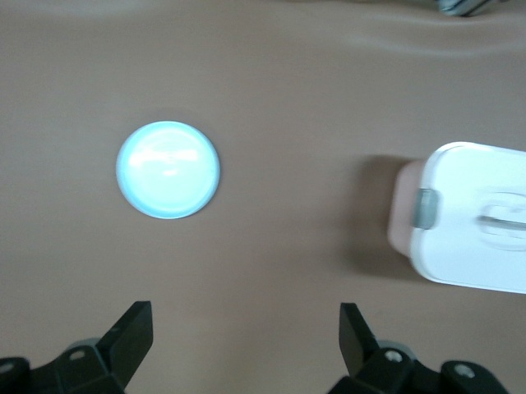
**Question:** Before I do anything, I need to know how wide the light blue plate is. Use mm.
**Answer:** 193mm

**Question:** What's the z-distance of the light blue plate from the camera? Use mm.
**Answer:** 617mm

